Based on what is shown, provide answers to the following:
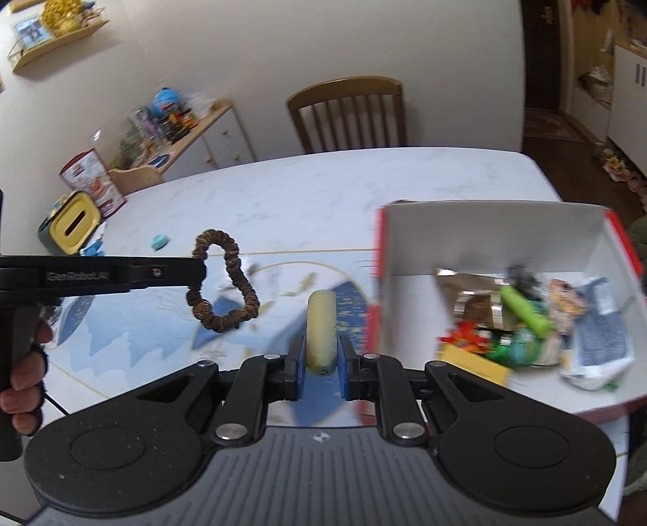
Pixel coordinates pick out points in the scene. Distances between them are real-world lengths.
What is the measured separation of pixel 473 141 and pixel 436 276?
112.1 cm

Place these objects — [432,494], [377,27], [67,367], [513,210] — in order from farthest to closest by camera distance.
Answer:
1. [377,27]
2. [67,367]
3. [513,210]
4. [432,494]

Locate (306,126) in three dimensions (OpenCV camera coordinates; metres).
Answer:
(-0.057, -0.590, 1.147)

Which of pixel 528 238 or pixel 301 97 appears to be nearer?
pixel 528 238

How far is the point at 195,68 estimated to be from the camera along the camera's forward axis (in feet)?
3.468

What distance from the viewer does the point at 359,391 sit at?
0.093m

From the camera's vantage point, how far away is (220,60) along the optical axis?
3.364 feet

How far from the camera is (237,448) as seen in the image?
51 mm

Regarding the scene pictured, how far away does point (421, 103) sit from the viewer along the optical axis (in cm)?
106.0

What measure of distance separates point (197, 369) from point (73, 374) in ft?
1.794

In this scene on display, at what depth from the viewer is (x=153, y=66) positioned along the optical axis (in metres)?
1.040

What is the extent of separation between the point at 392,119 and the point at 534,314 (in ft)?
3.442

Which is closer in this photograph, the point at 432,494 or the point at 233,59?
the point at 432,494

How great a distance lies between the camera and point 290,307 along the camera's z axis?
0.386 metres

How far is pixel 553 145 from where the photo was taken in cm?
166.4

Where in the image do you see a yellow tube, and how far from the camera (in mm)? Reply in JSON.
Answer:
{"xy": [320, 328], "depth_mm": 145}

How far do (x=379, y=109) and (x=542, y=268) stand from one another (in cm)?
95.7

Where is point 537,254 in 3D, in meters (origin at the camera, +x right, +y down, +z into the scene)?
(0.260, -0.019, 0.294)

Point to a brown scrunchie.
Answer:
(225, 283)
